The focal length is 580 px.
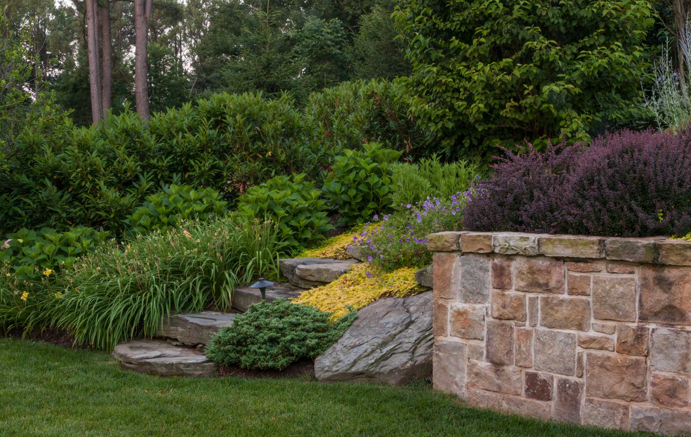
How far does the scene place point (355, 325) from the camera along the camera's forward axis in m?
4.90

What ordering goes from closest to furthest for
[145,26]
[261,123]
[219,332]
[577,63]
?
[219,332] < [577,63] < [261,123] < [145,26]

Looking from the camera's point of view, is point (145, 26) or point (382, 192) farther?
point (145, 26)

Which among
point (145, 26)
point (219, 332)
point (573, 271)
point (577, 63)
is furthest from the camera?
point (145, 26)

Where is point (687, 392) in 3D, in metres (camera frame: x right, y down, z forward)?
(1.91, 0.98, 3.27)

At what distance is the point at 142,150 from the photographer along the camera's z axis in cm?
780

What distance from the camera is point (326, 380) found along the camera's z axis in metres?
4.53

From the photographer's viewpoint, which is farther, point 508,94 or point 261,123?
point 261,123

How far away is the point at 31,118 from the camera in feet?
23.6

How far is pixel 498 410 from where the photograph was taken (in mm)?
3922

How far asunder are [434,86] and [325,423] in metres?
4.51

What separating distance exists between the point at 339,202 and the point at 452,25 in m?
2.47

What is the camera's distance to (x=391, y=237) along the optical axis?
5.63m

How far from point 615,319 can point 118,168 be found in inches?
243

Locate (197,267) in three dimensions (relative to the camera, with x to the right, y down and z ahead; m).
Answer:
(-1.51, 0.50, 5.94)

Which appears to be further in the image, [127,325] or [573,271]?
[127,325]

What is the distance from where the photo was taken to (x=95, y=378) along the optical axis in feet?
15.4

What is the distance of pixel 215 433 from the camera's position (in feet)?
11.6

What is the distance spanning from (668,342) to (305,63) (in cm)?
1789

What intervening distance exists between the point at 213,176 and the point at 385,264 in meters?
3.38

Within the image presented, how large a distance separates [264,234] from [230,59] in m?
16.9

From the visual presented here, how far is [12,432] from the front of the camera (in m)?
3.57

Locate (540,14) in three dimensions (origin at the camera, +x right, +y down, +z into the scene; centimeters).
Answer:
(216, -226, 646)
